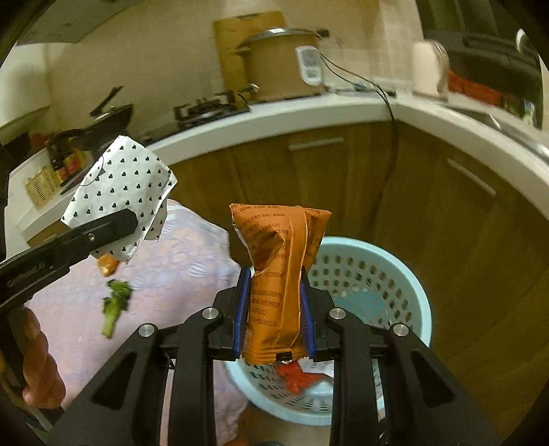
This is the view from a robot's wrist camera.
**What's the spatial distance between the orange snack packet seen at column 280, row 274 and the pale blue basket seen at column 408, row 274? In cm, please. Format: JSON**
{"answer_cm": 24.0}

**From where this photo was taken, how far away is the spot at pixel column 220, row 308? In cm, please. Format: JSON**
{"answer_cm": 8.0}

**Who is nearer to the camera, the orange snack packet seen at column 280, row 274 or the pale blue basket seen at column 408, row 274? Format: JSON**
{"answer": "orange snack packet"}

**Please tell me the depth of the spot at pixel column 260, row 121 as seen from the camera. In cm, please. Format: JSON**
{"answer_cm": 41.3}

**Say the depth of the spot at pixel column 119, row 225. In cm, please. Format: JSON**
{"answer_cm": 11.5}

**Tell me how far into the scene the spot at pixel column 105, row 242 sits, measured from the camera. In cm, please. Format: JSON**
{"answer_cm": 10.5}

